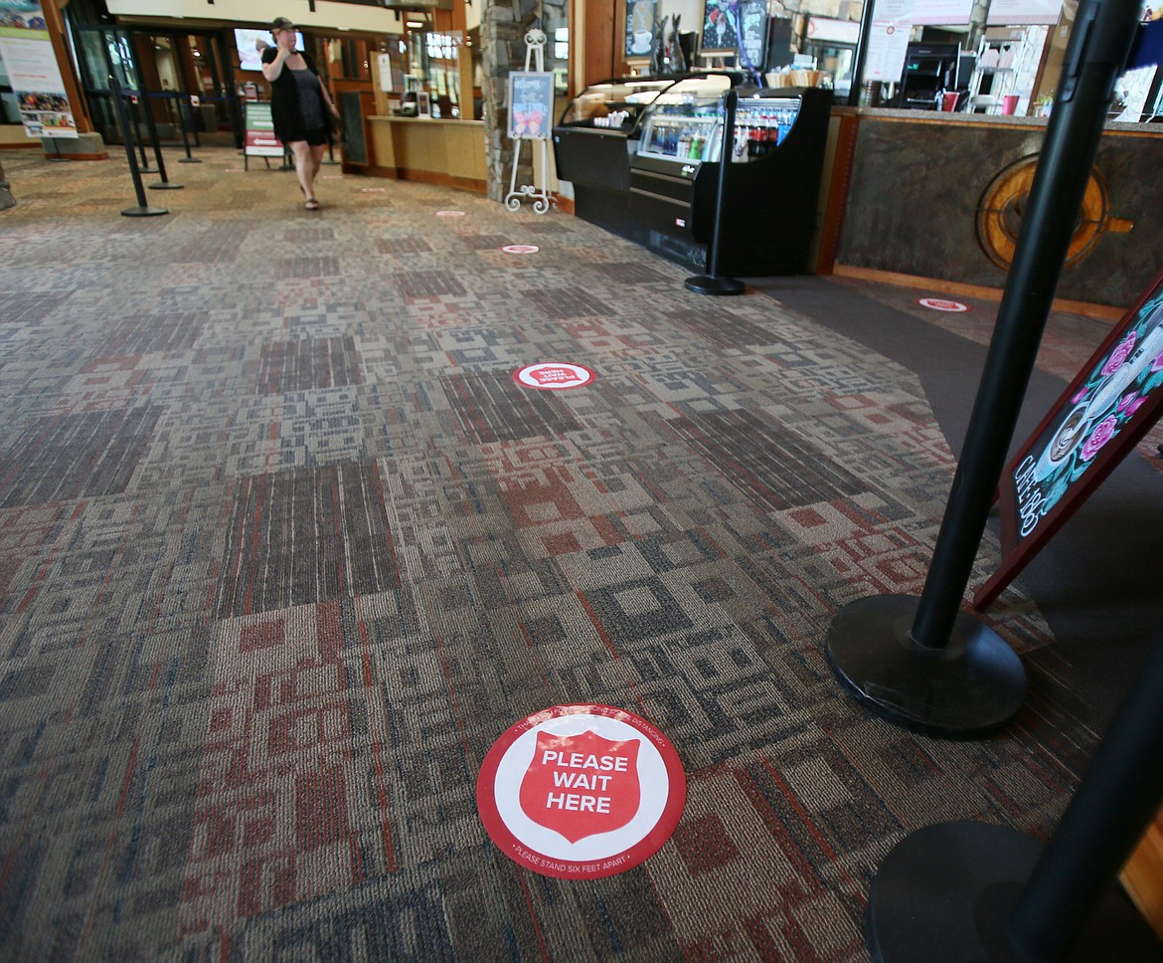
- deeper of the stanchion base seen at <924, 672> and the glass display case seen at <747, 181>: The glass display case
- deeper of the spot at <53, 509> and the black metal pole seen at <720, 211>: The black metal pole seen at <720, 211>
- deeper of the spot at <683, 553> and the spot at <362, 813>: The spot at <683, 553>
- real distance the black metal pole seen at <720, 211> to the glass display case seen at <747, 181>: 1.0 feet
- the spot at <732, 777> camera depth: 5.1 feet
